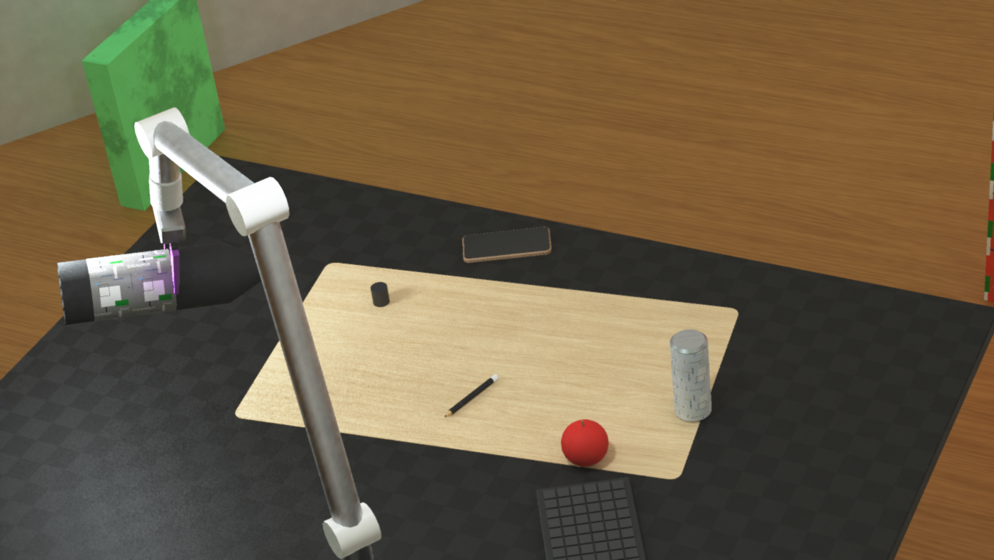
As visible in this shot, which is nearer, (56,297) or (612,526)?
(612,526)

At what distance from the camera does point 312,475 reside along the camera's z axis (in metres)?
2.878

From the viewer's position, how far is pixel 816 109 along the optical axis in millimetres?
4905

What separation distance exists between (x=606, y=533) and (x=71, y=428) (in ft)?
2.798

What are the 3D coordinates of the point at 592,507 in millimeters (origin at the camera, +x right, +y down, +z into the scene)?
(130, 308, 2743)

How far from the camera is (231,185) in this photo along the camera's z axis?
2392 mm

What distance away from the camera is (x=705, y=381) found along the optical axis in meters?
2.841

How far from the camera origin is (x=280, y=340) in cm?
242.4

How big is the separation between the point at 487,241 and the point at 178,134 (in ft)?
2.533

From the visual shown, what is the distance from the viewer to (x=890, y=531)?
8.763ft

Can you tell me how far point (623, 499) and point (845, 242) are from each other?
1865mm

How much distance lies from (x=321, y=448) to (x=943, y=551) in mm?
1624

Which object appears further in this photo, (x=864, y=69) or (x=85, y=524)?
(x=864, y=69)

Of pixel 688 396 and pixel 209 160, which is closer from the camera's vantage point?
pixel 209 160

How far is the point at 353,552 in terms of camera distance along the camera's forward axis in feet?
8.402

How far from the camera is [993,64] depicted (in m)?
4.982

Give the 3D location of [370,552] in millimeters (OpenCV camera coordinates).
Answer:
(-162, 348, 2580)
